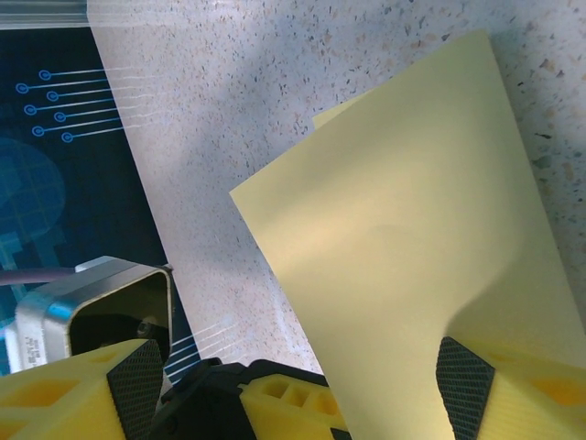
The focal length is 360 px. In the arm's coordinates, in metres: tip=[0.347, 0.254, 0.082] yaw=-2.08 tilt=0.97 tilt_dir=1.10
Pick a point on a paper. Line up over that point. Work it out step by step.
Paper: pixel (399, 228)
Going straight down, the gripper lands at: (351, 328)
Offset right in the picture ≈ 0.000 m
Offset up in the picture ≈ 0.029 m
Picture right, in the arm's axes = (cos(yaw), sin(yaw)) = (cos(-2.08), sin(-2.08)) = (-0.487, -0.873)
Picture up, in the arm's axes = (-sin(yaw), cos(yaw)) = (0.873, -0.487)
Move = offset right × picture right + offset up × picture up = 0.000 × (-0.487, -0.873) + 0.029 × (0.873, -0.487) = (0.025, -0.014) m
New position = tip + move = (0.347, 0.254) + (0.025, -0.014) = (0.372, 0.240) m
Distance to move = √(0.025² + (-0.014)²) = 0.029 m
Lined up already (within 0.02 m)? 0.029 ≥ 0.02, so no
